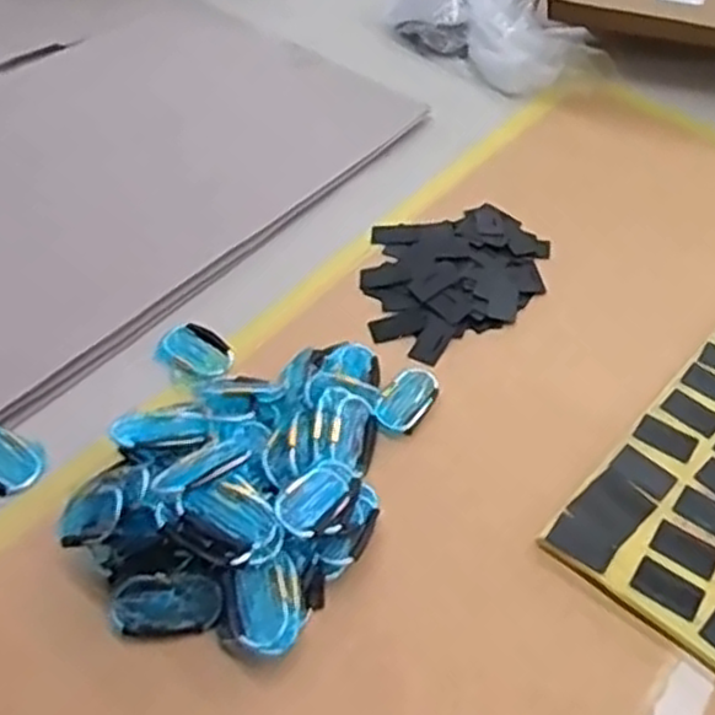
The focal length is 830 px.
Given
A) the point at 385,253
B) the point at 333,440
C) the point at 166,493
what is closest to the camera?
the point at 166,493

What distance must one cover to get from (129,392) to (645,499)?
0.367 meters

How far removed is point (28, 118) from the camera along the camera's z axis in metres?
0.886

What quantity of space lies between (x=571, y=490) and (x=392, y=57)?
0.586 metres

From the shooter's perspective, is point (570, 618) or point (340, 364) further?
point (340, 364)

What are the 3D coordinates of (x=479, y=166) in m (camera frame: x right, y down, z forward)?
(0.120, -0.185, 0.779)

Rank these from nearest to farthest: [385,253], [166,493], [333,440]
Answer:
[166,493] → [333,440] → [385,253]

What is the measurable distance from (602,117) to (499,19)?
162mm

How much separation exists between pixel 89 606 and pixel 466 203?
440 mm

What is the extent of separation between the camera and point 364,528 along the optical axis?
526mm

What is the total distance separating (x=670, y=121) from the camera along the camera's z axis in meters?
0.834

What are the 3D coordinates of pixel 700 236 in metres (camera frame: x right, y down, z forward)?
(0.314, -0.110, 0.709)

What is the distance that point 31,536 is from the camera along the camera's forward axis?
53.8 centimetres

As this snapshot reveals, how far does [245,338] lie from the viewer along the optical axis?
663 millimetres

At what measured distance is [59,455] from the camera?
598 millimetres

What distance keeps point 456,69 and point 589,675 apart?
0.652 meters

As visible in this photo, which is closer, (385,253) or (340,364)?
(340,364)

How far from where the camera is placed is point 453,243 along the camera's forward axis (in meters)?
0.701

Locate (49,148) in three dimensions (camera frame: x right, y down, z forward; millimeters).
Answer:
(-296, -211, 874)

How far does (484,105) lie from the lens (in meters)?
0.860

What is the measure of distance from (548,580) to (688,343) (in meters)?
0.230

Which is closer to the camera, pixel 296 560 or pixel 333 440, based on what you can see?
pixel 296 560

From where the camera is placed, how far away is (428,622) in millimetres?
511
